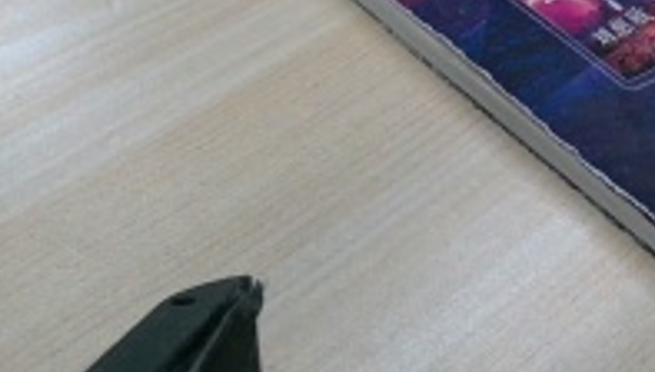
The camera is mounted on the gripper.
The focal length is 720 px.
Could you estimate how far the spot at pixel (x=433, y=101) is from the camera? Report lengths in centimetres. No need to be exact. ~16 centimetres.
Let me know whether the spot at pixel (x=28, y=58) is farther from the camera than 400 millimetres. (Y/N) N.
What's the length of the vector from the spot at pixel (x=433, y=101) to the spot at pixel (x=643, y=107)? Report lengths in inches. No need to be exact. ~2 inches.
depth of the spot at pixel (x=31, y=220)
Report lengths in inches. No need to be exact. ~6 inches.
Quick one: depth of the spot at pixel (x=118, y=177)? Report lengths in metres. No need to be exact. ~0.16 metres.
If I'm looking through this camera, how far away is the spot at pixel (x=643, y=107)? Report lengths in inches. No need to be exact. ~6 inches.
